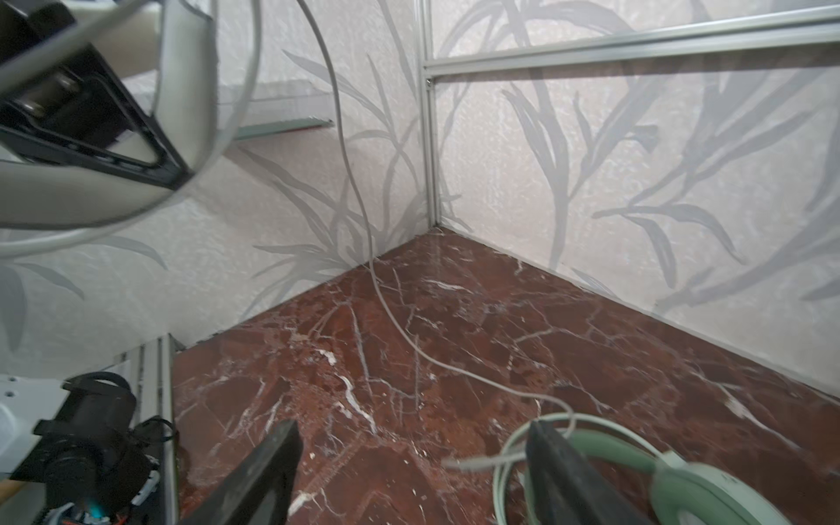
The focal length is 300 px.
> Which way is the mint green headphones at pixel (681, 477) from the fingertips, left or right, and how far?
Best guess: 24.5 cm to the right.
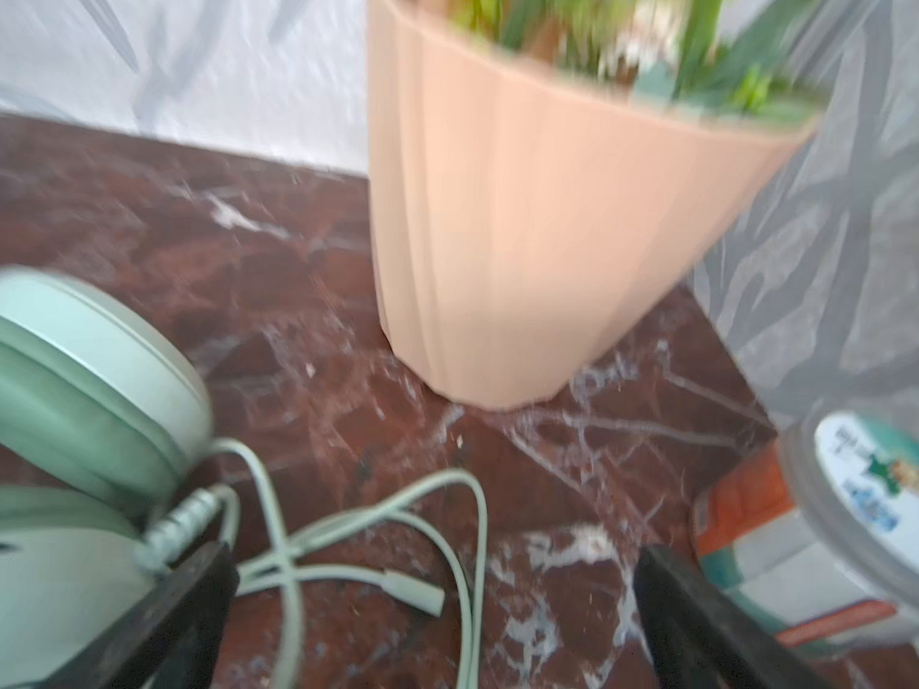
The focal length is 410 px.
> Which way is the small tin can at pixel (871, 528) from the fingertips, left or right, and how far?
Best guess: 17.4 cm to the right.
